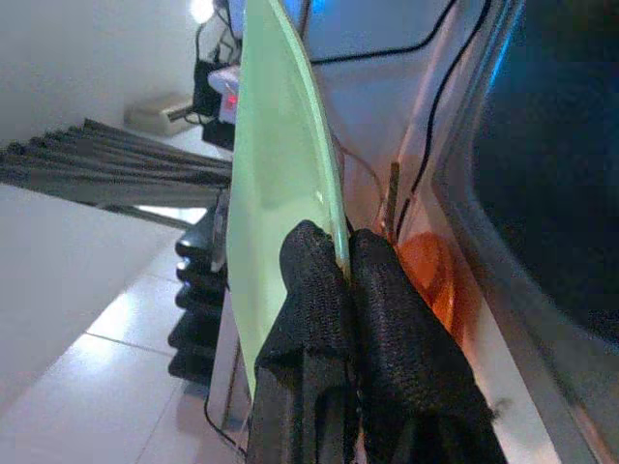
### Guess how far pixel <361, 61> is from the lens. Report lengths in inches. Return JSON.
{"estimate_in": 17.7}

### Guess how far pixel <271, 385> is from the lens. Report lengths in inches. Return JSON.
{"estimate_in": 2.4}

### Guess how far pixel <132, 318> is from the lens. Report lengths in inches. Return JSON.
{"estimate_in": 40.1}

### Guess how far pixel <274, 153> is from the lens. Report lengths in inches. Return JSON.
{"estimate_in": 6.9}

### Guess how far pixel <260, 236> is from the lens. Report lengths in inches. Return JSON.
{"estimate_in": 8.1}

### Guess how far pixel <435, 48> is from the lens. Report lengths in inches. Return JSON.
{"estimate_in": 17.0}

